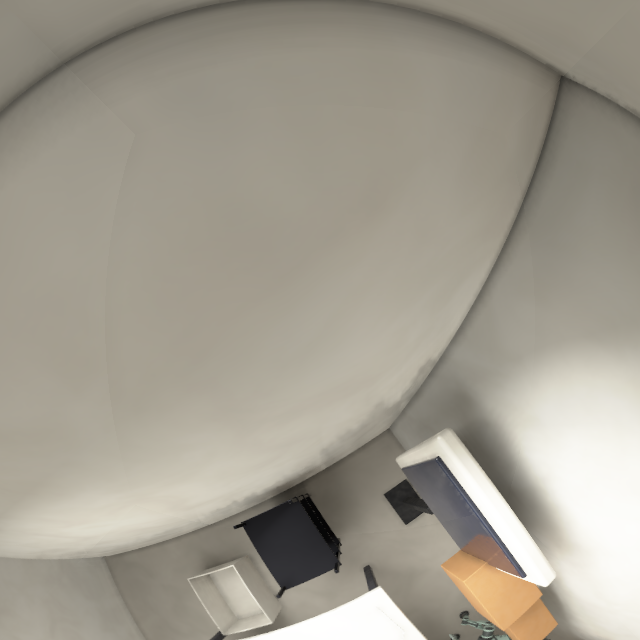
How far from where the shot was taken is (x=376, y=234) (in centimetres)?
29.3

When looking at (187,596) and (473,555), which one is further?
(187,596)

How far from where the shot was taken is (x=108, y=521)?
57.0cm

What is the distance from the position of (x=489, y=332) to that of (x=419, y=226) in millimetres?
618

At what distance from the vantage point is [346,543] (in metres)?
1.749

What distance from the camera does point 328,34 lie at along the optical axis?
0.362 ft

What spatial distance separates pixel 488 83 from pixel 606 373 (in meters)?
0.668

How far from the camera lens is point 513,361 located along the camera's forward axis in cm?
70.1

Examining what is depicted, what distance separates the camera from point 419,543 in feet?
5.483

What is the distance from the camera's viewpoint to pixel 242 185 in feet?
0.572

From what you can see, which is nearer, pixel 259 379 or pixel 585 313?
pixel 259 379

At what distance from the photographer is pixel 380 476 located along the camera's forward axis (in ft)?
6.782

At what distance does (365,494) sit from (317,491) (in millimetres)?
413

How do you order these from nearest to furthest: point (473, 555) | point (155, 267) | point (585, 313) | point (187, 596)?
point (155, 267), point (585, 313), point (473, 555), point (187, 596)

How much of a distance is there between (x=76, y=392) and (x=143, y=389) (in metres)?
0.083

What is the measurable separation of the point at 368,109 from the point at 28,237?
26.5 centimetres

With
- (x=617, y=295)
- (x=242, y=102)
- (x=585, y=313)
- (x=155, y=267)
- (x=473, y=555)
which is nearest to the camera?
(x=242, y=102)

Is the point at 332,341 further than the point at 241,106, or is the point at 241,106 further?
the point at 332,341

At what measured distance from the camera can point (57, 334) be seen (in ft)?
0.507

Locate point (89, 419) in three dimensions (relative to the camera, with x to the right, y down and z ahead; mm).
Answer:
(-286, 124, 239)

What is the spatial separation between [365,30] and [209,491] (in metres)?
1.141

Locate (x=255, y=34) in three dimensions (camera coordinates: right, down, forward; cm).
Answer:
(-3.8, -16.8, 9.5)

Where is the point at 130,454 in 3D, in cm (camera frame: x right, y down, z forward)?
(-31.9, 22.7, 34.5)
